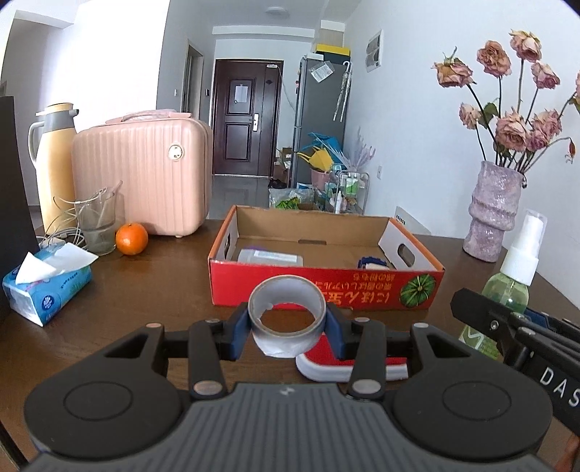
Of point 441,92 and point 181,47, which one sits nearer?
point 441,92

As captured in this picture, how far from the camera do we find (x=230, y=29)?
335.4cm

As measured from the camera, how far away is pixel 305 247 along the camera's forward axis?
536 millimetres

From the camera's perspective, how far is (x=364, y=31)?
2.02 metres

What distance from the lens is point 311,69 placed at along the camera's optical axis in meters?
2.52

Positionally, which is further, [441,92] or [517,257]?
[441,92]

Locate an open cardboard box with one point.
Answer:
[326, 288]

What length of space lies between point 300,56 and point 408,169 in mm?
3655

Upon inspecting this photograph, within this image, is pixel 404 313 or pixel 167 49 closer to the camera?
pixel 404 313

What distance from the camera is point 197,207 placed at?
1.616ft

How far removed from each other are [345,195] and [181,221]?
1.65m

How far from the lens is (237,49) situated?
12.172 feet

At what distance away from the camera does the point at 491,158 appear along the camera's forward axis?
74.1 cm

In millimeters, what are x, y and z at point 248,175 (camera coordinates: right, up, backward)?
(-703, 1173, -4701)

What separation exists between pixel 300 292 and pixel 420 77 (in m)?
1.57

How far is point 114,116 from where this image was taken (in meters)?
2.16

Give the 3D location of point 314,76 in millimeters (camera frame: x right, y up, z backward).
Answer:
(280, 1803, -2561)

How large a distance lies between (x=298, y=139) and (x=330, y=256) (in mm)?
2643

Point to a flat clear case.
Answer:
[270, 257]
